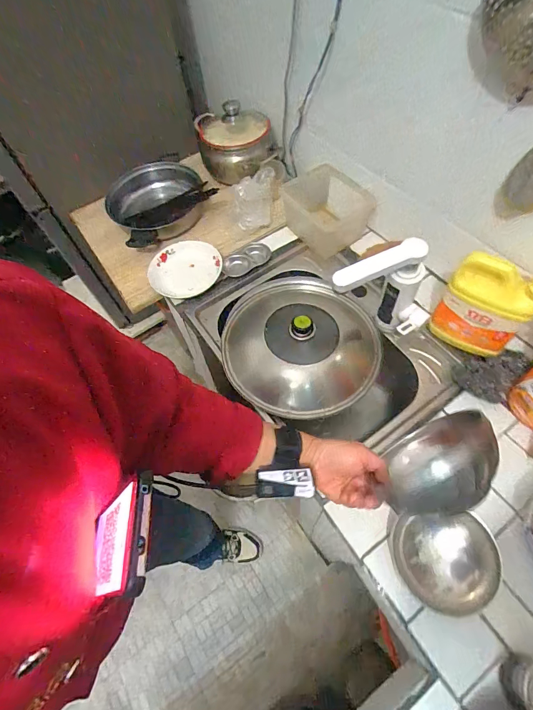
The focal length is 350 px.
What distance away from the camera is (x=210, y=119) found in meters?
1.006

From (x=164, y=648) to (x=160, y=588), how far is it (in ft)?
0.559

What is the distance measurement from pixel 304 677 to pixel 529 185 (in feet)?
4.491

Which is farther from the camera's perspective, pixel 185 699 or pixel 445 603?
pixel 185 699

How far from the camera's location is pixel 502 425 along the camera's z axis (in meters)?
0.664

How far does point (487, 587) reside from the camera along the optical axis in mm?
495

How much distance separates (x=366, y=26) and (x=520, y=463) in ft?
2.920

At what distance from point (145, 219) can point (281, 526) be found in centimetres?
112.5

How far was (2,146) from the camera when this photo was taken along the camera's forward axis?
0.882 m

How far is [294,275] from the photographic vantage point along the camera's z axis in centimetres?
90.5

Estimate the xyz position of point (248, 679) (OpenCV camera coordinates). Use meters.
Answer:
(-0.057, 0.999, 1.089)

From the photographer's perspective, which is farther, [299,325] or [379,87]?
[379,87]

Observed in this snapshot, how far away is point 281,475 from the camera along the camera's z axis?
16.76 inches

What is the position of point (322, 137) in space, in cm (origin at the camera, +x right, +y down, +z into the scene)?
(18.7, -72.0, 117.2)

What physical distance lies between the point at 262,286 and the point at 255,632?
1103 mm

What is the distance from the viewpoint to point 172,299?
2.799 ft

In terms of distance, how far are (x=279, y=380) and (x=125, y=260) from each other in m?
0.525

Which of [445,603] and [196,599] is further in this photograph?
[196,599]

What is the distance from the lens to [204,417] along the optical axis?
1.377ft

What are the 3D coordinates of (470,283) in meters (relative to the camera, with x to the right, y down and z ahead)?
(0.361, -0.127, 0.627)

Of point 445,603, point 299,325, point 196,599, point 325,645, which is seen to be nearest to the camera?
point 445,603

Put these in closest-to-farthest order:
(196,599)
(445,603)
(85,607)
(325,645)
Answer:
(85,607) < (445,603) < (325,645) < (196,599)

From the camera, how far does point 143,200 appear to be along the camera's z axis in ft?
3.300
